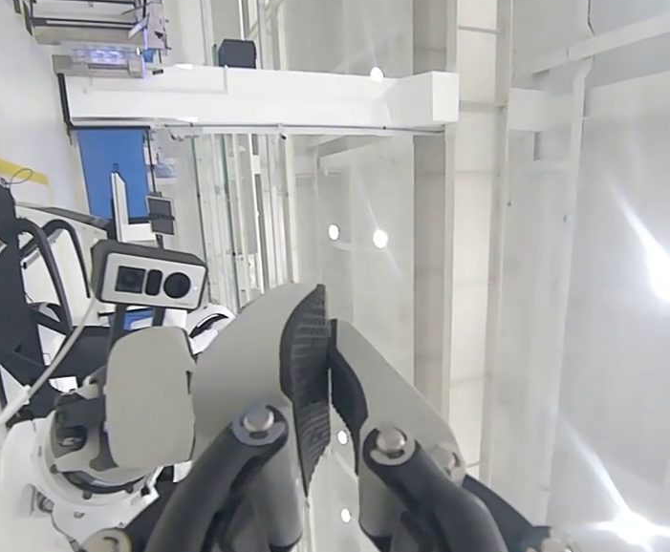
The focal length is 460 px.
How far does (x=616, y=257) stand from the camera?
133.36 inches

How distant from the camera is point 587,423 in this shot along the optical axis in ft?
11.74

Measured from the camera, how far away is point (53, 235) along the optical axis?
1.42 metres

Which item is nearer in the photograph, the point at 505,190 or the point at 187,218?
the point at 505,190

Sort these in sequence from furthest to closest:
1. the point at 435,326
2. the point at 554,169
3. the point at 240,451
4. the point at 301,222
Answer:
the point at 301,222
the point at 435,326
the point at 554,169
the point at 240,451

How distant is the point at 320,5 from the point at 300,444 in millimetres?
5931

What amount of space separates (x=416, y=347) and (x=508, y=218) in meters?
1.67

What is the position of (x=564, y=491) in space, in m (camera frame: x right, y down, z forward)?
(1.972, 1.847, 3.735)

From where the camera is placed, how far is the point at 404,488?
7.8 centimetres

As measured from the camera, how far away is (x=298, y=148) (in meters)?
5.72

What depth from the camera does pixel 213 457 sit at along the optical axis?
0.08 metres

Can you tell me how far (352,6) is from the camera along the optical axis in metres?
4.99

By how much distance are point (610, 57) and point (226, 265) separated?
465.3 cm

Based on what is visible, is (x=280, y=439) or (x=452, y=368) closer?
(x=280, y=439)

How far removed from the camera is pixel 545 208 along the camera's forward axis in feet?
13.16

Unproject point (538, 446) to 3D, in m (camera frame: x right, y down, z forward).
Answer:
(1.832, 1.532, 3.972)

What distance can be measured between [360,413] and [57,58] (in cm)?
537.9

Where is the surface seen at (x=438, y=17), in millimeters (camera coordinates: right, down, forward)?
(965, -2428, 4496)

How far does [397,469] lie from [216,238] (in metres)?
6.27

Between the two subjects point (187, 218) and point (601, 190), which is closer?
point (601, 190)

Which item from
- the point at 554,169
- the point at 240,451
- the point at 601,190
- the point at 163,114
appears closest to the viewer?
the point at 240,451

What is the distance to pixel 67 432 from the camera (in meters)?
0.22

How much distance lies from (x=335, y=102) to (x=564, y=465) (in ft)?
12.69
